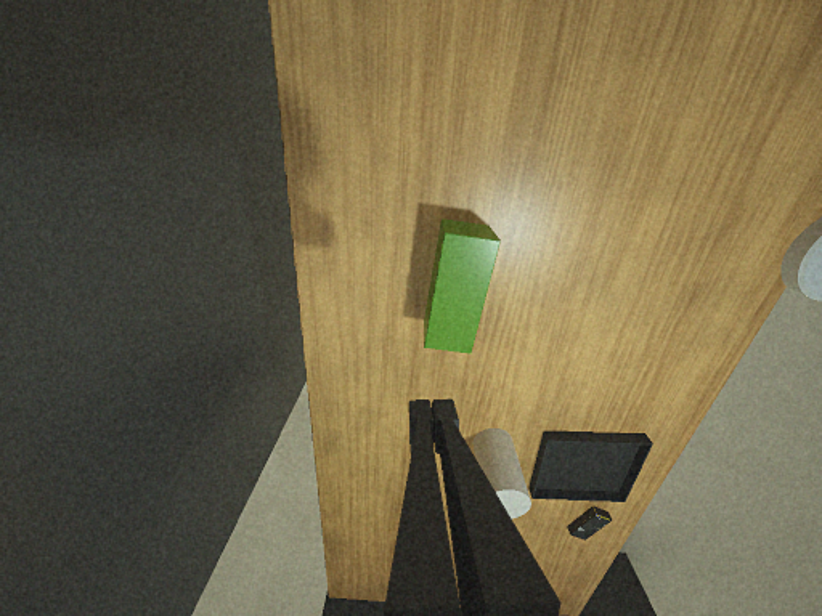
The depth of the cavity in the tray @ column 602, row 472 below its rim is 14 mm.
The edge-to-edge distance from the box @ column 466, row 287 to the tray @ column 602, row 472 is 198 mm.
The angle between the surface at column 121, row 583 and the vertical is 0 deg.
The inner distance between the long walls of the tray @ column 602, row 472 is 115 mm.
